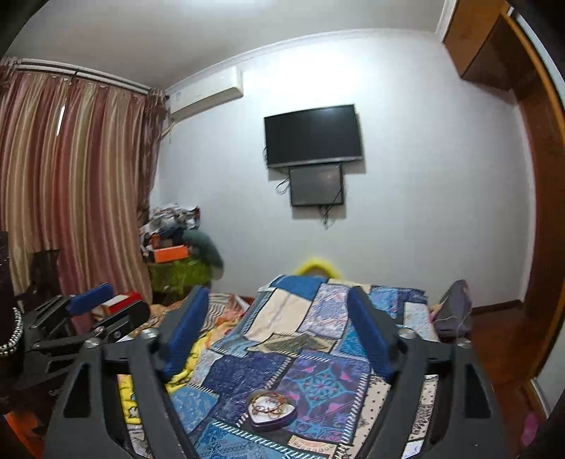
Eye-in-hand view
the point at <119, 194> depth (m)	1.636
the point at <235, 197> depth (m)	1.873
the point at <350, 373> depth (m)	0.423
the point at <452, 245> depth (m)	1.260
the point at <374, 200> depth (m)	1.459
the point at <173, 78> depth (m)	1.795
